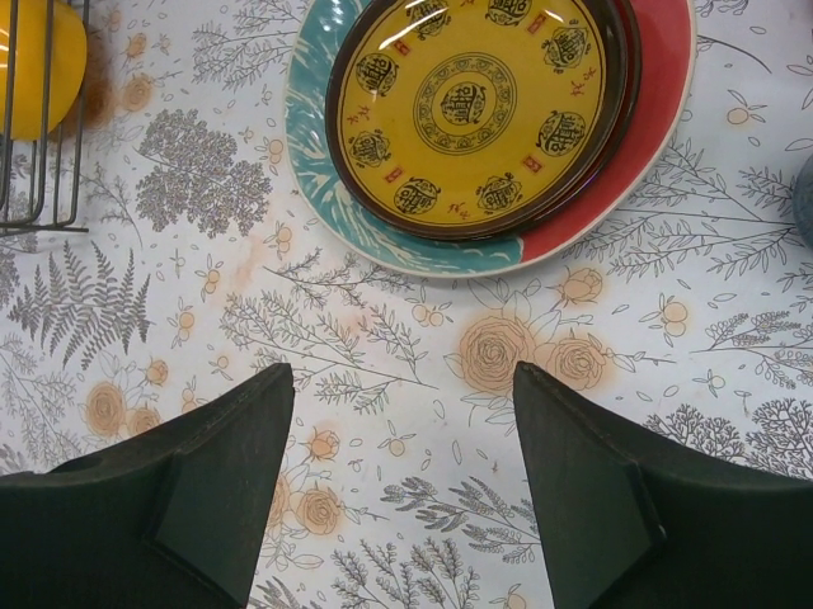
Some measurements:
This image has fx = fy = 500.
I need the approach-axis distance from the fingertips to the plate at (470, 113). 0.16 m
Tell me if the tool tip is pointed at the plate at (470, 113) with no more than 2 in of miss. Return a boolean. true
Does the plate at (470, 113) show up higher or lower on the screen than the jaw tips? higher
